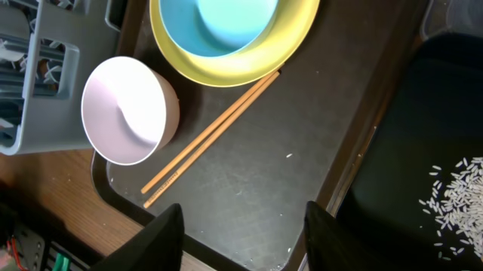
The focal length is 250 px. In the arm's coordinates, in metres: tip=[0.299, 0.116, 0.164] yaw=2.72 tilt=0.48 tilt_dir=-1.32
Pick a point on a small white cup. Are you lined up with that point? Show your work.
Small white cup: pixel (130, 108)
Going straight down, the gripper lands at: (291, 159)
Error right in the picture: about -0.200 m
Error up in the picture: about 0.056 m
Picture right, in the arm's axes = (cos(yaw), sin(yaw)) = (cos(2.72), sin(2.72)) = (-0.912, 0.409)
Picture up, in the arm's axes = (-sin(yaw), cos(yaw)) = (-0.409, -0.912)
Move = error right * picture right + error up * picture up = -0.200 * (-0.912, 0.409) + 0.056 * (-0.409, -0.912) = (0.159, -0.133) m
New position = tip + move = (0.299, 0.116) + (0.159, -0.133) = (0.458, -0.017) m
Distance to move = sqrt(0.159^2 + (-0.133)^2) = 0.207 m
Lined up (within 0.02 m)? 0.207 >= 0.02, so no
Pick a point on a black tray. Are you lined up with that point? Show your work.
Black tray: pixel (430, 128)
Going straight down, the gripper lands at: (291, 159)
Error right in the picture: about 0.123 m
Error up in the picture: about 0.034 m
Picture right, in the arm's axes = (cos(yaw), sin(yaw)) = (cos(2.72), sin(2.72)) = (-0.912, 0.409)
Picture up, in the arm's axes = (-sin(yaw), cos(yaw)) = (-0.409, -0.912)
Move = error right * picture right + error up * picture up = 0.123 * (-0.912, 0.409) + 0.034 * (-0.409, -0.912) = (-0.126, 0.019) m
New position = tip + move = (0.299, 0.116) + (-0.126, 0.019) = (0.173, 0.135) m
Distance to move = sqrt((-0.126)^2 + 0.019^2) = 0.127 m
Lined up (within 0.02 m)? 0.127 >= 0.02, so no
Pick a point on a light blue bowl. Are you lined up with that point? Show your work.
Light blue bowl: pixel (213, 27)
Going straight down, the gripper lands at: (291, 159)
Error right in the picture: about -0.085 m
Error up in the picture: about 0.143 m
Picture right, in the arm's axes = (cos(yaw), sin(yaw)) = (cos(2.72), sin(2.72)) = (-0.912, 0.409)
Picture up, in the arm's axes = (-sin(yaw), cos(yaw)) = (-0.409, -0.912)
Move = error right * picture right + error up * picture up = -0.085 * (-0.912, 0.409) + 0.143 * (-0.409, -0.912) = (0.019, -0.165) m
New position = tip + move = (0.299, 0.116) + (0.019, -0.165) = (0.318, -0.049) m
Distance to move = sqrt(0.019^2 + (-0.165)^2) = 0.166 m
Lined up (within 0.02 m)? 0.166 >= 0.02, so no
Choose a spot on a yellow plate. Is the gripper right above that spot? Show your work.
Yellow plate: pixel (230, 71)
Going straight down, the gripper lands at: (291, 159)
Error right in the picture: about -0.065 m
Error up in the picture: about 0.094 m
Picture right, in the arm's axes = (cos(yaw), sin(yaw)) = (cos(2.72), sin(2.72)) = (-0.912, 0.409)
Picture up, in the arm's axes = (-sin(yaw), cos(yaw)) = (-0.409, -0.912)
Move = error right * picture right + error up * picture up = -0.065 * (-0.912, 0.409) + 0.094 * (-0.409, -0.912) = (0.021, -0.112) m
New position = tip + move = (0.299, 0.116) + (0.021, -0.112) = (0.320, 0.004) m
Distance to move = sqrt(0.021^2 + (-0.112)^2) = 0.114 m
Lined up (within 0.02 m)? 0.114 >= 0.02, so no
